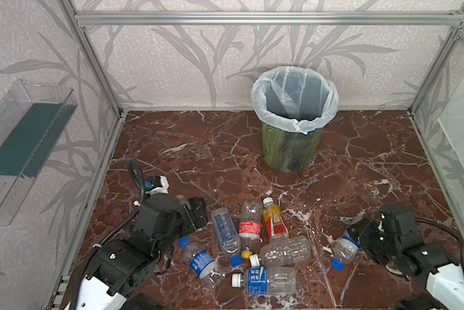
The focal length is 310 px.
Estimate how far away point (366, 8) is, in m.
0.980
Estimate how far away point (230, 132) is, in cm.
117.0
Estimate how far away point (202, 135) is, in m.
1.165
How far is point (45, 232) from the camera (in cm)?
85.9
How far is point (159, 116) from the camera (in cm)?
122.5
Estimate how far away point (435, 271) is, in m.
0.562
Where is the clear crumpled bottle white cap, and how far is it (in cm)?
(297, 249), 83.1 cm
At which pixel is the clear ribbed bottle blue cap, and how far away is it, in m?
(226, 229), 0.865 m
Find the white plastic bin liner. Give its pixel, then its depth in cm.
(301, 99), 103.9 cm
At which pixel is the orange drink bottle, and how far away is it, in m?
(276, 226), 0.866 m
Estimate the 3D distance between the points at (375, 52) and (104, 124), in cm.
104.0
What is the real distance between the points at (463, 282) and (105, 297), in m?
0.587
